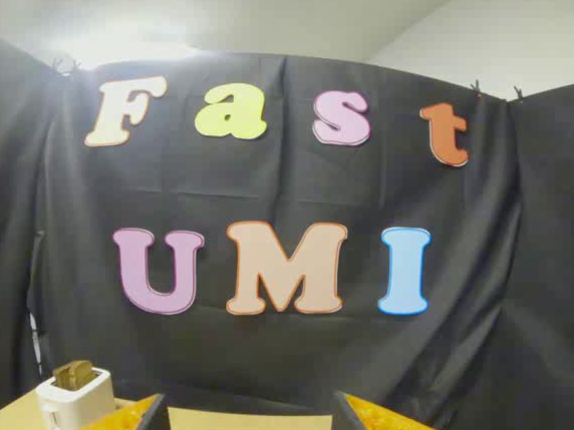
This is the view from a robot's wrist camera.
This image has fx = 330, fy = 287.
Q: distance from camera to the white toaster at pixel (73, 401)? (in inches) A rough figure will do. Leave out the unit.
A: 19
Q: distance from camera to the spot at pixel (301, 300)? (in inches) A rough figure will do. Leave out the unit.
A: 37
Q: distance from camera to the spot at pixel (412, 258)? (in inches) A rough figure will do. Leave out the unit.
A: 38
Q: distance from camera to the spot at pixel (63, 172)? (in inches) A rough figure will do. Leave out the unit.
A: 38
Q: distance from camera to the spot at pixel (269, 152)? (in inches) A rough figure will do. Leave out the unit.
A: 40
